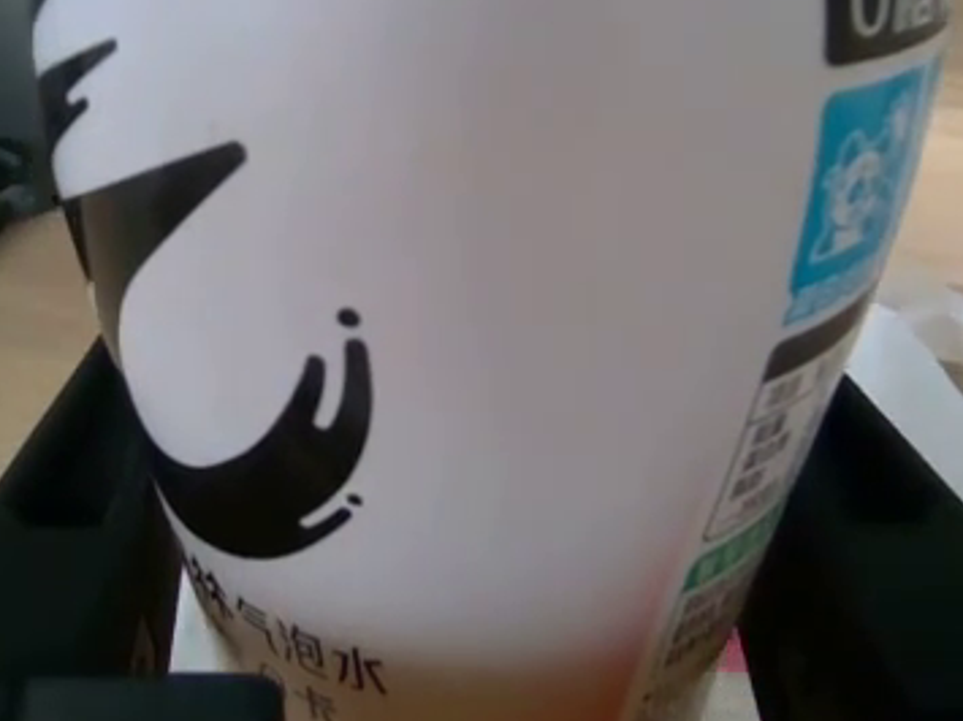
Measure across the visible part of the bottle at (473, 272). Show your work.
Real size ≈ 6.1 cm
Edge pixels: (93, 272), (880, 272)
Size in pixels = 880 - 93 = 787 px
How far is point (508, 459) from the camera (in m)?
0.065
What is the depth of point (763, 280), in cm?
6.0
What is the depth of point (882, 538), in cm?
7.7
